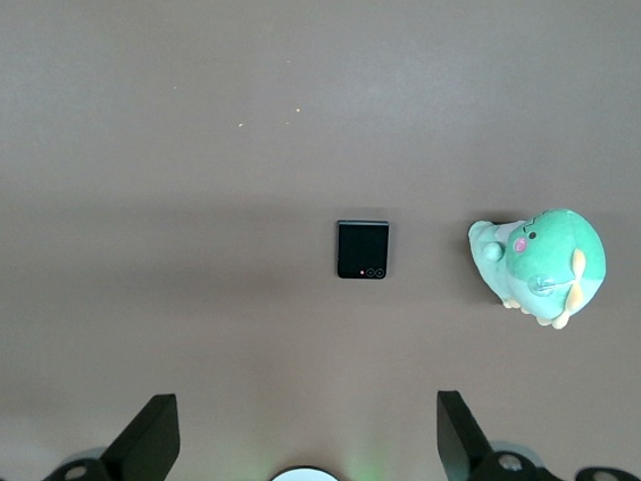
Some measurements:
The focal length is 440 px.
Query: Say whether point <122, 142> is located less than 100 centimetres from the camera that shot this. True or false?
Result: true
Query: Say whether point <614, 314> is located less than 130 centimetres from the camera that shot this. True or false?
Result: true
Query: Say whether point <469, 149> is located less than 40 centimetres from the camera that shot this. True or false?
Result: false
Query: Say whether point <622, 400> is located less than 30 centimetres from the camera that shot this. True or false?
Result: false
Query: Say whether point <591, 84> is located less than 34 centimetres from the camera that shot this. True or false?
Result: false
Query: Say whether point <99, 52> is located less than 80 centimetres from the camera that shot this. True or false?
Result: true
